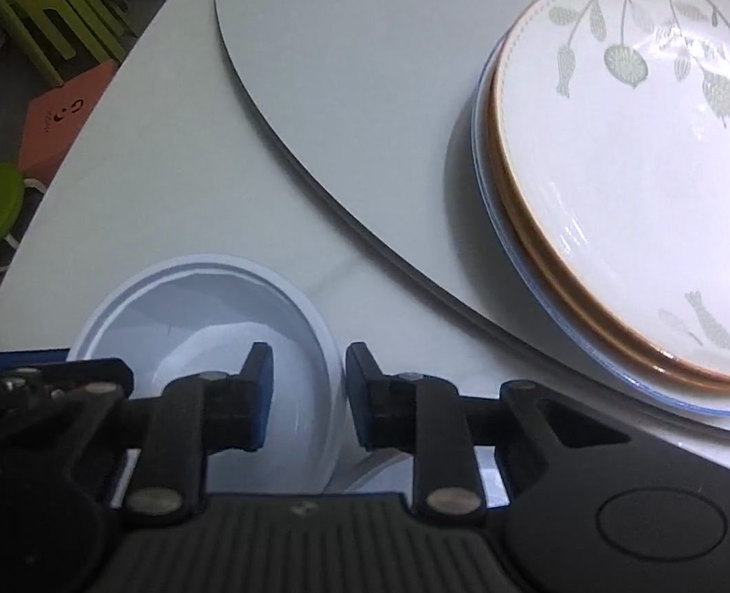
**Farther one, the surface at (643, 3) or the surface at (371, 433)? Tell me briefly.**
The surface at (643, 3) is further.

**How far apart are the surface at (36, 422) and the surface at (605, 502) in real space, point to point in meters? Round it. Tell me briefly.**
They're about 0.09 m apart.

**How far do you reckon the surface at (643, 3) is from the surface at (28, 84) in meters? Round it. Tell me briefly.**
Around 1.84 m.

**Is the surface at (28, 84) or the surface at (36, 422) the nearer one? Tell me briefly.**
The surface at (36, 422), by the look of it.

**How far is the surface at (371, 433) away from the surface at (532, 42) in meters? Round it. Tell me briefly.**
About 0.16 m apart.

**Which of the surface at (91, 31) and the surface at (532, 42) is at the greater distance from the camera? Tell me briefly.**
The surface at (91, 31) is the farther one.

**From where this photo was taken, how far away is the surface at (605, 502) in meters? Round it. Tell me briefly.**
Roughly 0.06 m from the viewpoint.

